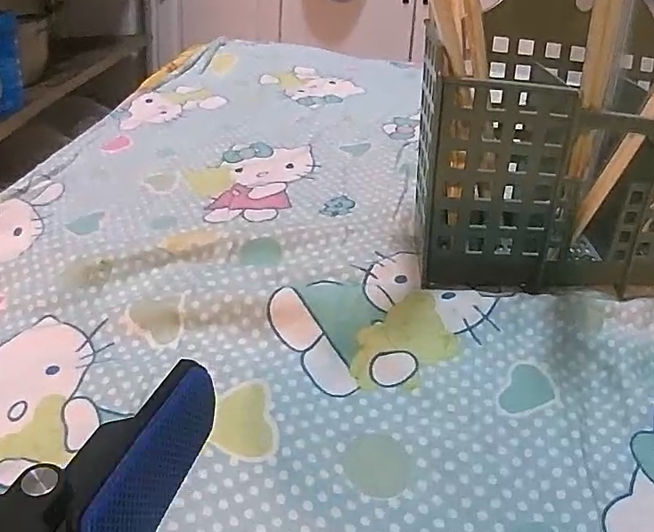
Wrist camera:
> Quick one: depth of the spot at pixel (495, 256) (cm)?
25.8 cm.
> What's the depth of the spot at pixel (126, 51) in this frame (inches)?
55.6 in.
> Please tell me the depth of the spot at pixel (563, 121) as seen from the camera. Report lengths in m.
0.217 m.
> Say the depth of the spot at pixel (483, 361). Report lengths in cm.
22.2 cm.
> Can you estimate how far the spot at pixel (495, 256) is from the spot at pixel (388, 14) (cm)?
148.4 cm.
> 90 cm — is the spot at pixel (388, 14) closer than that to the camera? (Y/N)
N.
